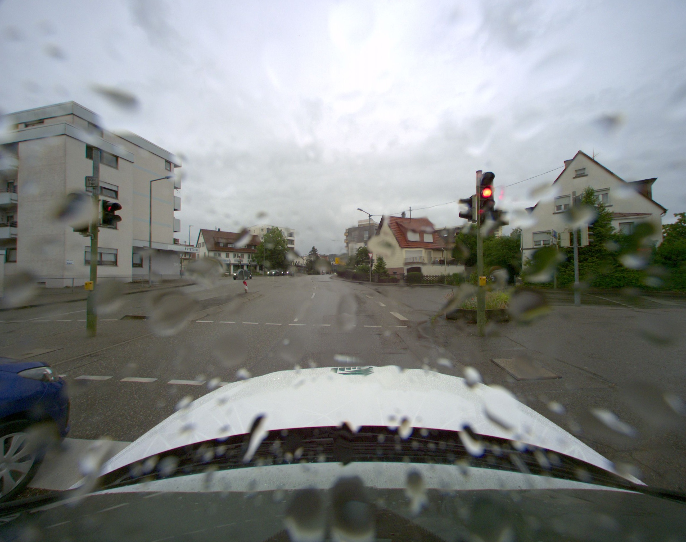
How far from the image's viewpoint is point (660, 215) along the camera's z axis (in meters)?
18.2

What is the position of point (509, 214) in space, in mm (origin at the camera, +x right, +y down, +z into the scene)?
(3207, -1070, 5078)

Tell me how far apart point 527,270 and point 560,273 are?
81.9 inches

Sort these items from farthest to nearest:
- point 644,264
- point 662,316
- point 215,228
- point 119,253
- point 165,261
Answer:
point 215,228 > point 165,261 > point 119,253 > point 644,264 > point 662,316

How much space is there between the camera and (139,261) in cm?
2738

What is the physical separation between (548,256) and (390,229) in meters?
17.7

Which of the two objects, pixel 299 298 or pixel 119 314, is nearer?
pixel 119 314

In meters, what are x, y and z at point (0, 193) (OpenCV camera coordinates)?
(-28.79, -6.21, 21.26)

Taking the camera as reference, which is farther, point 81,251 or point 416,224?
point 416,224

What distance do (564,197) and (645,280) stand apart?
8544 mm

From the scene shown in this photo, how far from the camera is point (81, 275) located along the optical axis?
20929 millimetres

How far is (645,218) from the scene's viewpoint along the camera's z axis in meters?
18.6

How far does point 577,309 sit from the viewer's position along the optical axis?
8326 millimetres

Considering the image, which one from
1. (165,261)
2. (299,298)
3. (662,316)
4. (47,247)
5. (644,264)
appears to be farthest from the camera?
(165,261)

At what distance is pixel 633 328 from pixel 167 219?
1500 inches

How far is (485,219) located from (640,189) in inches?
949

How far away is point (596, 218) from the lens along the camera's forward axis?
18.4m

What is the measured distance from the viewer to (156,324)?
692cm

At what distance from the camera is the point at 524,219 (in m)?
23.3

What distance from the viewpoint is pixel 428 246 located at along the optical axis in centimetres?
3448

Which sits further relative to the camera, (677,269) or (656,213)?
(656,213)

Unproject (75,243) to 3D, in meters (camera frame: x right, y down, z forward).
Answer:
(-21.85, -2.02, 20.57)

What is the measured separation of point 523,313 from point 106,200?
11070 mm
